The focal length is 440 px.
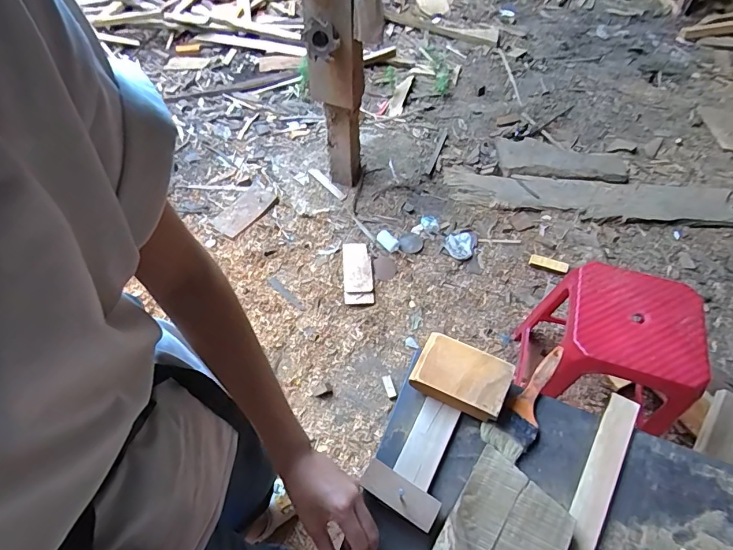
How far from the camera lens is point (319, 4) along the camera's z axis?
1.223 m

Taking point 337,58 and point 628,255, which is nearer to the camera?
point 337,58

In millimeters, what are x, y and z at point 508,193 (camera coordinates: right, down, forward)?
(582, -334, 1806)

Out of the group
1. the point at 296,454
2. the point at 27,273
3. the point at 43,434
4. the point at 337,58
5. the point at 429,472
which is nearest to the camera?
the point at 27,273

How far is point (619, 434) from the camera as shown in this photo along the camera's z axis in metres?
0.535

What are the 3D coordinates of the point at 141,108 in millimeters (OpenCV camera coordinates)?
(-150, -111, 287)

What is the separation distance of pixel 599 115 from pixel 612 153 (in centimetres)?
31.9

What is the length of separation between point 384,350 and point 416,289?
0.266 metres

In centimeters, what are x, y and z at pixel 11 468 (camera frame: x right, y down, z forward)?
(-18.1, 9.9, 21.9)

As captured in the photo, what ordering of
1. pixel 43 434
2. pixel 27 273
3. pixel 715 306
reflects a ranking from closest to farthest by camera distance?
pixel 27 273, pixel 43 434, pixel 715 306

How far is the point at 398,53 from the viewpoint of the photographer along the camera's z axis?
2.483m

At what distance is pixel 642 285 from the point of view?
1016mm

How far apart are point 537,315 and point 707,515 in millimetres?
840

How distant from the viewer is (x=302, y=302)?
150.9 cm

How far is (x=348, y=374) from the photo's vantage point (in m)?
1.364

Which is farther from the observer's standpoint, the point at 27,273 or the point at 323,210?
the point at 323,210

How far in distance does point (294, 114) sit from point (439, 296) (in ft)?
4.179

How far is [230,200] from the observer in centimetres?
182.8

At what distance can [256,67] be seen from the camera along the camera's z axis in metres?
2.408

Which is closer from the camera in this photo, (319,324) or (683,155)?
(319,324)

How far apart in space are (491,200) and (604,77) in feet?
4.160

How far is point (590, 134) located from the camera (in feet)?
6.972

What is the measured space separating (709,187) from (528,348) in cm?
118.2
